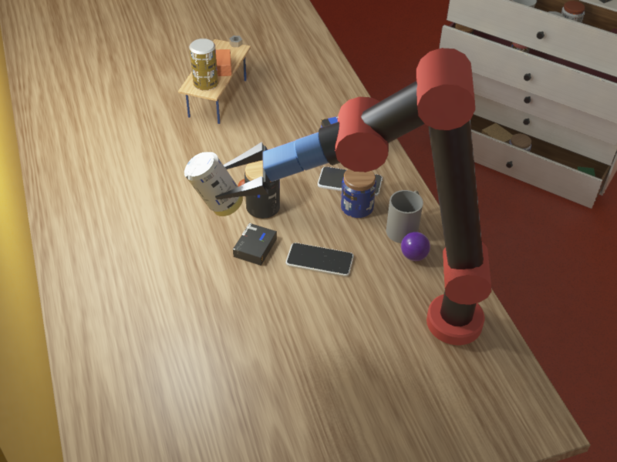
| the ball at 415,246 depth value | 1.84 metres |
| the spot at pixel 509,128 distance from viewpoint | 3.56 metres |
| shallower of the can at 203,65 and the jar at 212,183 | the jar |
| d(the jar at 212,183, the ball at 415,246) | 0.56 metres |
| camera depth of the box at 254,244 | 1.88 metres |
| the spot at pixel 187,35/the spot at pixel 257,229 closer to camera | the spot at pixel 257,229 |
